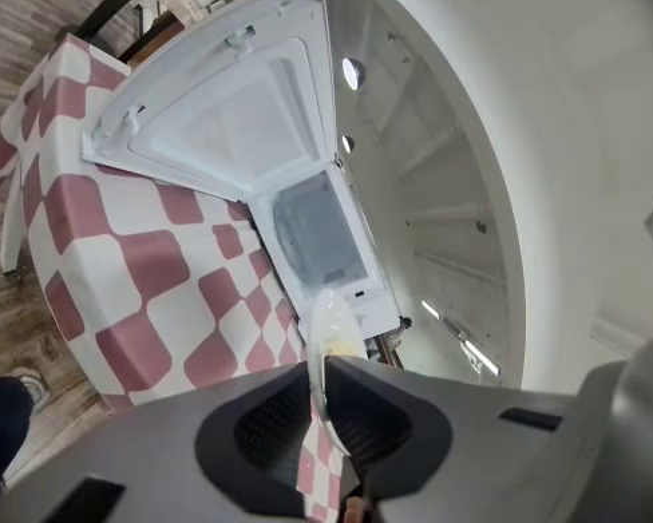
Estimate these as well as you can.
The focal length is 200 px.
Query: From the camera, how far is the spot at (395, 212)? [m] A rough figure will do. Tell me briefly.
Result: I'd estimate 4.6 m.
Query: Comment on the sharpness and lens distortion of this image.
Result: Slightly soft, with strong fisheye distortion.
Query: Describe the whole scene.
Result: A gripper with black fingers holds a white plate in front of an open white microwave on a table. The table is covered with a red and white checkered cloth, and a wooden floor and part of a person's leg and shoe are visible at the left. The view is wide-angle and turned on its side, with pale walls and lights to the right.
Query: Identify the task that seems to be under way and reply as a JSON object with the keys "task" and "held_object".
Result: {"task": "moving a plate into or out of an open microwave", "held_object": "white plate"}
